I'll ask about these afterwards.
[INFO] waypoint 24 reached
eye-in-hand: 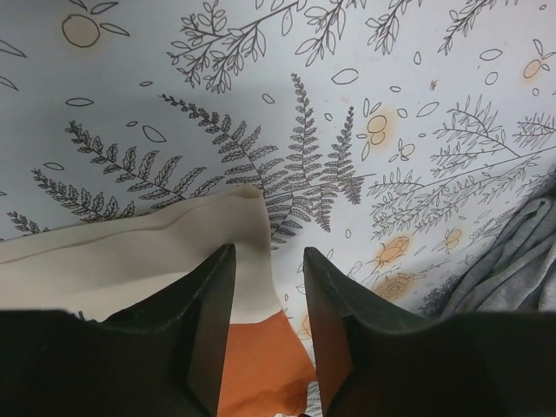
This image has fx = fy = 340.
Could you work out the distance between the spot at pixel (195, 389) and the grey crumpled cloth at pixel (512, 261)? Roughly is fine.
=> 225 mm.
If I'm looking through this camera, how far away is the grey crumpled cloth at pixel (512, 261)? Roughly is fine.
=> 219 mm.
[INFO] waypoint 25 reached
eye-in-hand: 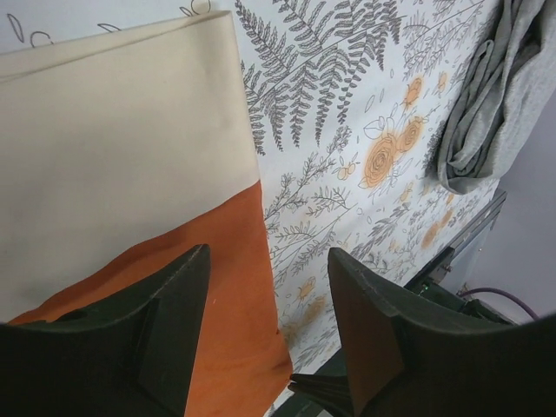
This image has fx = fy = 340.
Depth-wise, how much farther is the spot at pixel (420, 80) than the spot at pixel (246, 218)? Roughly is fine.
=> 74 mm.
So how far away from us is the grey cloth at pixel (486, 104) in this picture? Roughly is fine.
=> 293 mm.
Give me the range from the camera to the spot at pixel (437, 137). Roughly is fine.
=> 320 mm.
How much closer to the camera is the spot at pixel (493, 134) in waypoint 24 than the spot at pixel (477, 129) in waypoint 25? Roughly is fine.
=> 133 mm.
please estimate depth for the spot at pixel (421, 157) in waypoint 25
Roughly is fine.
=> 317 mm.
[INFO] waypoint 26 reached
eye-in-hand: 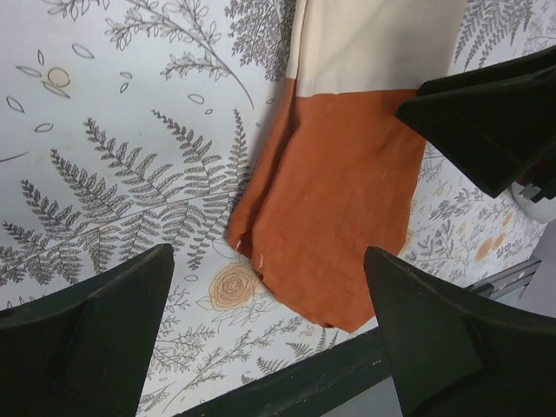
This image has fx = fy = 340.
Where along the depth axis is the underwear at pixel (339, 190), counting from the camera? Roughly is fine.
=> 247 mm.
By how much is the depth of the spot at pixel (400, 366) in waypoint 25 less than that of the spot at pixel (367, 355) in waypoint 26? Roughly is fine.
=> 348 mm.
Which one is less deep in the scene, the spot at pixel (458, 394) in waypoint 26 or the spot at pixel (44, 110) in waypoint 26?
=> The spot at pixel (458, 394) in waypoint 26.
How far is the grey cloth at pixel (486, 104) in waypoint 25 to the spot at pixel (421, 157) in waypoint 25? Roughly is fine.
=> 68 mm.
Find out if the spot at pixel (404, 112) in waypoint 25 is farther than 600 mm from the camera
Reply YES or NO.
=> NO.
